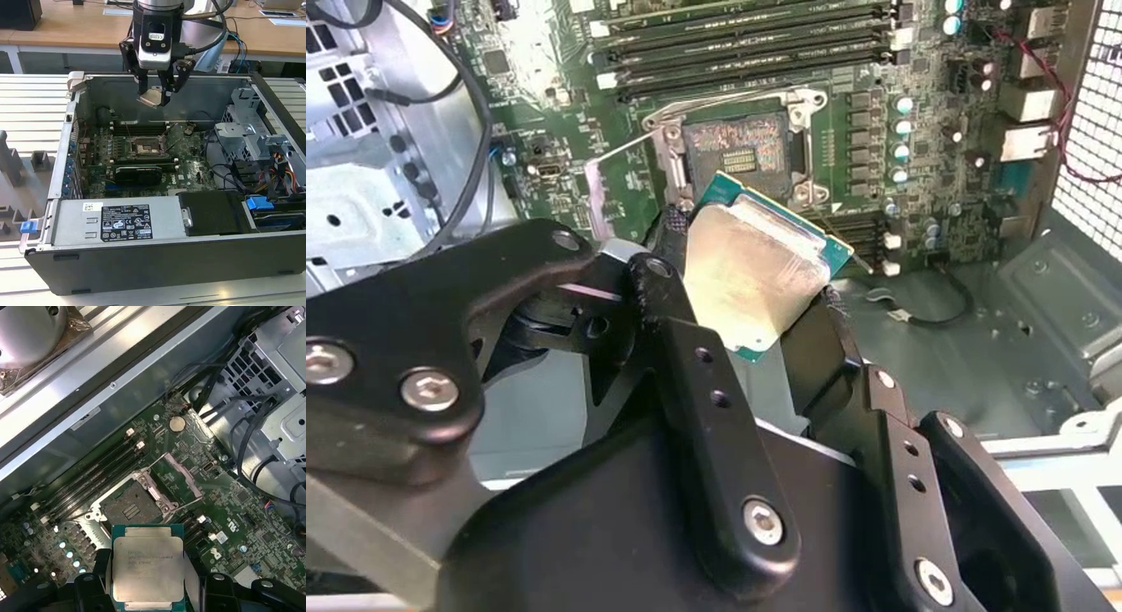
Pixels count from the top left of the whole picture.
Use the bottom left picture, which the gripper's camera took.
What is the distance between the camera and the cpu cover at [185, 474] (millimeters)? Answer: About 322 mm from the camera.
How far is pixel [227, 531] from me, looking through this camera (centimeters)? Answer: That's 32.1 cm.
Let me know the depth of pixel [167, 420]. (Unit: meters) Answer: That's 0.329 m.
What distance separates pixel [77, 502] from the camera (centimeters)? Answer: 31.1 cm, roughly.
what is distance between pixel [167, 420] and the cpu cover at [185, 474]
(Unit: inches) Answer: I'd say 2.9 in.
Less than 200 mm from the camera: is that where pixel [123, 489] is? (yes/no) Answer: No
